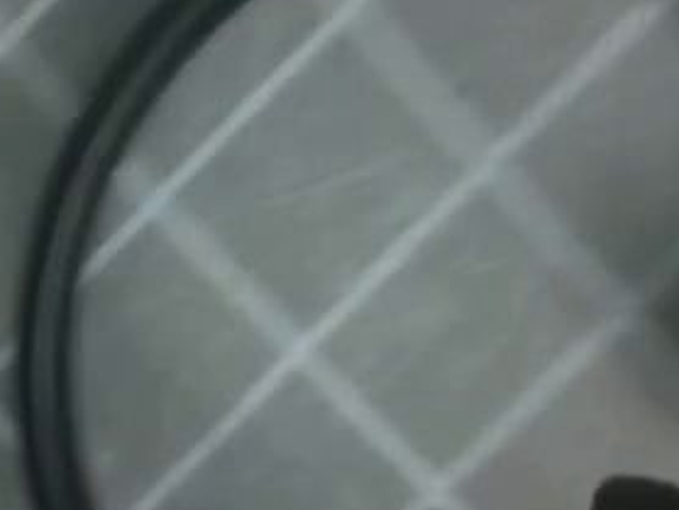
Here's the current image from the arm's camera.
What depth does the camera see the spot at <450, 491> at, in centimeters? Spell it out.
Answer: Thirty centimetres
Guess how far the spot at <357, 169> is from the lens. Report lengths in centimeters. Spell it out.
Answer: Thirty centimetres
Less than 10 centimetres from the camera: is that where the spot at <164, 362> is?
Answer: No
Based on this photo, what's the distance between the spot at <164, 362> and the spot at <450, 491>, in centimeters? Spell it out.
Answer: Six centimetres
